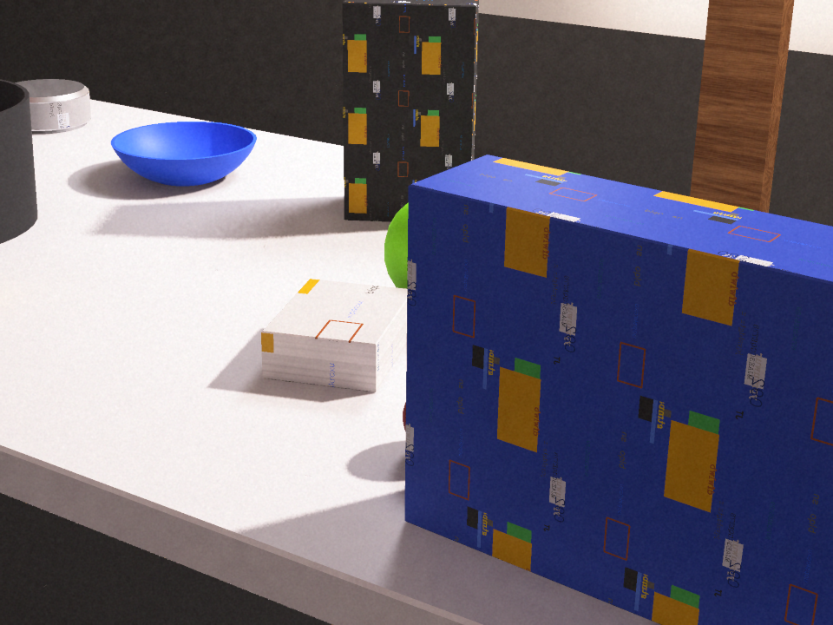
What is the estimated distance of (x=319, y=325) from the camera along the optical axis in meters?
0.760

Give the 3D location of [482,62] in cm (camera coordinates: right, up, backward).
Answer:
(24.0, 90.1, -478.2)

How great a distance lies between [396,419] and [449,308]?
166mm

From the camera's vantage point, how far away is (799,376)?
477 millimetres

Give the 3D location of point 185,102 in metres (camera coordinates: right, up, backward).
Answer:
(-0.729, 0.661, -4.173)

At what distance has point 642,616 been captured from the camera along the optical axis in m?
0.554

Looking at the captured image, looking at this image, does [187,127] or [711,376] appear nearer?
[711,376]

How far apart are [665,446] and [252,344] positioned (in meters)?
0.350

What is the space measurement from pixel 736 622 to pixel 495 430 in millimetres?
126

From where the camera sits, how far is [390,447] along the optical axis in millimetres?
689

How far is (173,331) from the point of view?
0.824m

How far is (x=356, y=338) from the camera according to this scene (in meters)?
0.742

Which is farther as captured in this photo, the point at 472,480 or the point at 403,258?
the point at 403,258

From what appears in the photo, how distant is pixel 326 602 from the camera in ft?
1.940

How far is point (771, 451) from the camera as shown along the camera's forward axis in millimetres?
493

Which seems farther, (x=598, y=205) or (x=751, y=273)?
(x=598, y=205)

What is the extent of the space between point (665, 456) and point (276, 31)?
194.48 inches

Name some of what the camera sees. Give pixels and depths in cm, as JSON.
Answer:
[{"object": "box", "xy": [405, 98], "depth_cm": 98.5}, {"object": "can", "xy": [57, 105], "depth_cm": 123.8}]
